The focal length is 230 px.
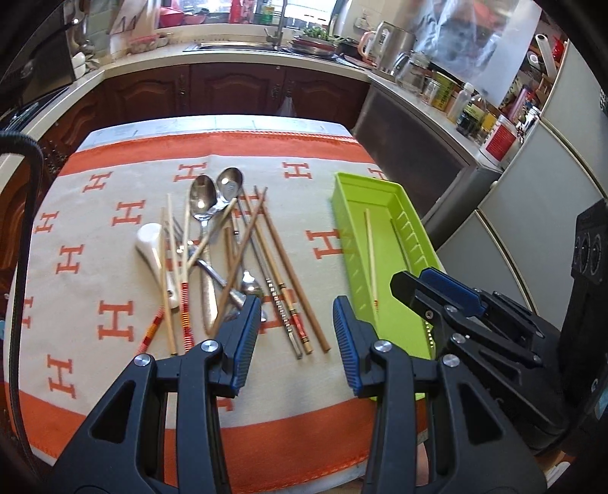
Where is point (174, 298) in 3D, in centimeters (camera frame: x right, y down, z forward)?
(-12.0, 5.9, 19.8)

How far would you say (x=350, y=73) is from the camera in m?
0.794

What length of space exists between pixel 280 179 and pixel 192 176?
0.138 meters

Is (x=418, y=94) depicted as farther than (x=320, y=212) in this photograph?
Yes

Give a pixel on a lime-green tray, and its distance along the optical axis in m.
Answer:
[342,197], 0.295 m

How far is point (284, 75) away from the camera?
0.751 metres

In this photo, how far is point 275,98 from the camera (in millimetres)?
826

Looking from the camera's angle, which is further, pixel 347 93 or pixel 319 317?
pixel 347 93

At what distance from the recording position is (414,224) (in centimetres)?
31.0

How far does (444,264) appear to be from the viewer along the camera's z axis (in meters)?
0.631

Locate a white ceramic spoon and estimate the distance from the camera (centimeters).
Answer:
(150, 243), 21.7 centimeters

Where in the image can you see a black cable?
[26, 229]

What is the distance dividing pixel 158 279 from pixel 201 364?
0.174 metres

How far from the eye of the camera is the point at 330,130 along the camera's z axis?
0.532 metres

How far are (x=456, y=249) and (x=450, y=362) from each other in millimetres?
675

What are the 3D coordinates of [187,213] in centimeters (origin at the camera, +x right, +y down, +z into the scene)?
(-14.0, -3.1, 27.2)

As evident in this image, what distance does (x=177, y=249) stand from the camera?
0.796 ft

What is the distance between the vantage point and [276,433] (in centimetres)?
15.2

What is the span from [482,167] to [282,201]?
554mm

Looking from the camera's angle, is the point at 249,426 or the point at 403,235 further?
the point at 403,235
